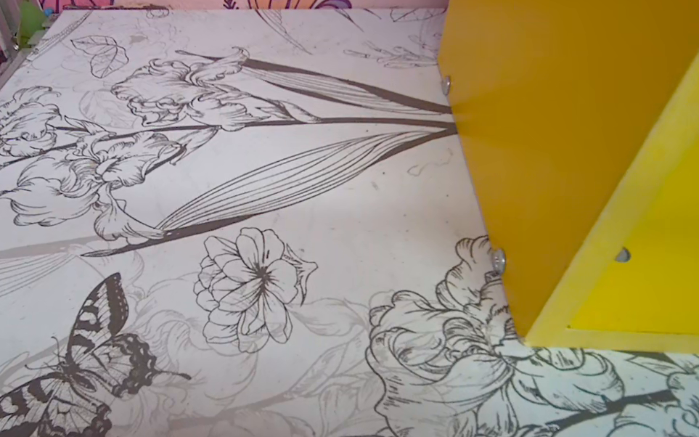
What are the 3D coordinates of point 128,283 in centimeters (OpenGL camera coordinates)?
(-10.4, -2.9, -21.2)

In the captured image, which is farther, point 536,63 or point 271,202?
point 271,202

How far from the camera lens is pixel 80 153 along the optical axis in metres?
0.269

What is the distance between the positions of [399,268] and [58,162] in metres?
0.202

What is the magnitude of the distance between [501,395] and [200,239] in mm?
143

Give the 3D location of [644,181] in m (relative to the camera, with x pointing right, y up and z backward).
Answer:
(0.076, 0.009, -0.152)

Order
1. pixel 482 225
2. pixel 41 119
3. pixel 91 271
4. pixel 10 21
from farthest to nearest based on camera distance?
pixel 10 21 > pixel 41 119 > pixel 482 225 > pixel 91 271

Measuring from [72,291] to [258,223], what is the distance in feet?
0.309

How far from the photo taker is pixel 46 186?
24.8 centimetres

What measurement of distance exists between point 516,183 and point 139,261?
171mm

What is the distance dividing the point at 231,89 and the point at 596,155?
0.225 m

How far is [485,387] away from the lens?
0.199 m

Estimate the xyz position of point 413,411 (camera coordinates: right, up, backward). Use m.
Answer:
(0.021, -0.067, -0.189)

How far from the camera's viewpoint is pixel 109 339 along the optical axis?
0.193m

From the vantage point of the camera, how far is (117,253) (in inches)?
8.77

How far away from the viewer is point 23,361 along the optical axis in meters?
0.182

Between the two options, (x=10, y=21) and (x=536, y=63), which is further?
(x=10, y=21)

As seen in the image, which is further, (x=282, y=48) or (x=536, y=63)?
(x=282, y=48)

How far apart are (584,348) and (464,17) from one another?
0.563 feet

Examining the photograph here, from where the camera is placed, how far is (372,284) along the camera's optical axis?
0.225m

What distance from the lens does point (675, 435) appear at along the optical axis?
19.6 centimetres

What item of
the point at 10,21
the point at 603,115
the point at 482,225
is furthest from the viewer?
the point at 10,21

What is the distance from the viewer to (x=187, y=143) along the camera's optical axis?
0.923 ft
